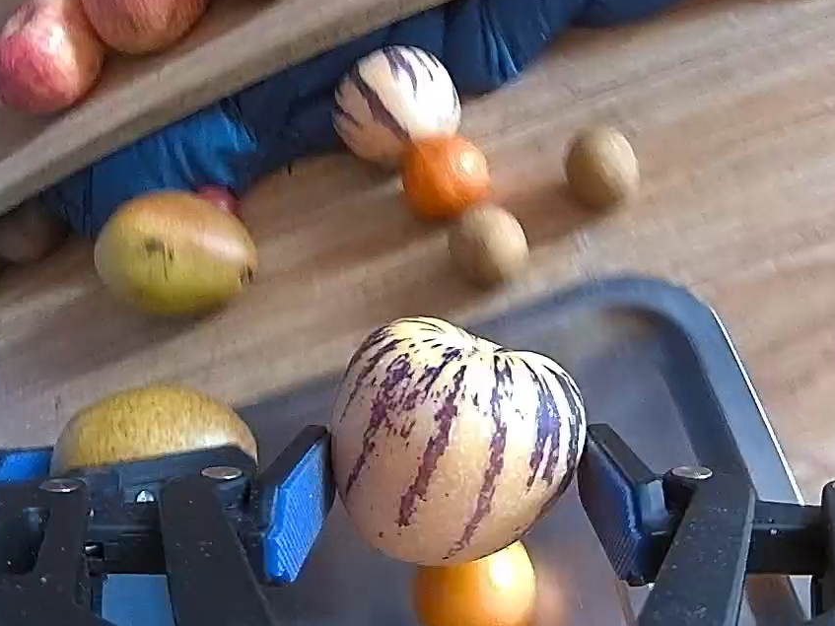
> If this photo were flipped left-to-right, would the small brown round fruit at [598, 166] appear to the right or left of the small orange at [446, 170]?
Left.
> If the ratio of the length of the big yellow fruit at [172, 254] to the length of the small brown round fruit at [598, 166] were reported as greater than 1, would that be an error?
No.
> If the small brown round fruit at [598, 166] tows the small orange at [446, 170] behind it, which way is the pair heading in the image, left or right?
Right.
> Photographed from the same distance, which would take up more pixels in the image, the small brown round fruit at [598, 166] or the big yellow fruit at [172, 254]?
The big yellow fruit.
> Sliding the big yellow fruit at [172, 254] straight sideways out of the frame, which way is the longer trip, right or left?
Right.
